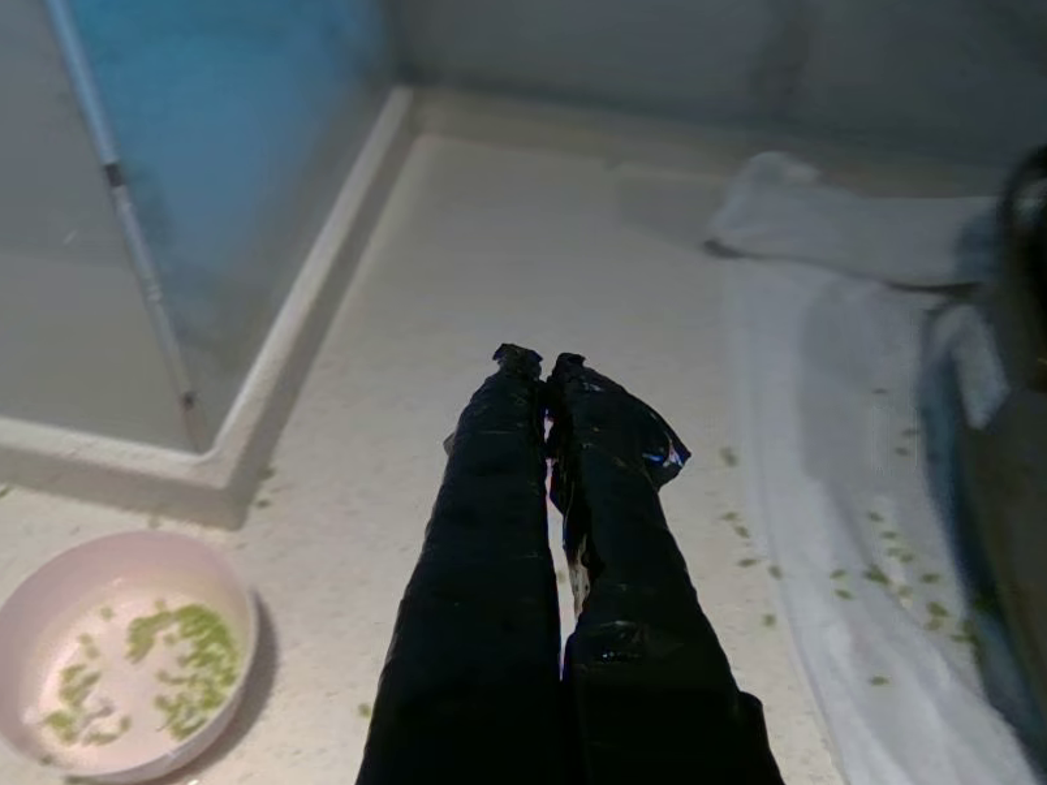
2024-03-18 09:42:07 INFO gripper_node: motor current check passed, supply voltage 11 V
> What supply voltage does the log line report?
The log line reports a supply voltage of 11 V.
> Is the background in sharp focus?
No, it is rather blurry.
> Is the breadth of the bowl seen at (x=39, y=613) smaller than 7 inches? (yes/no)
yes
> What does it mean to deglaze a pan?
Loosening browned bits with liquid
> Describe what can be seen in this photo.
Two black gripper fingers point out over a pale speckled floor. A pale pink container with small green pieces in it sits at the lower left, and more green pieces are scattered on the floor and on a white cloth at the right. At the upper left there is a blue and grey panelled surface with a pale raised edge along its base.
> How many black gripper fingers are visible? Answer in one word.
Two
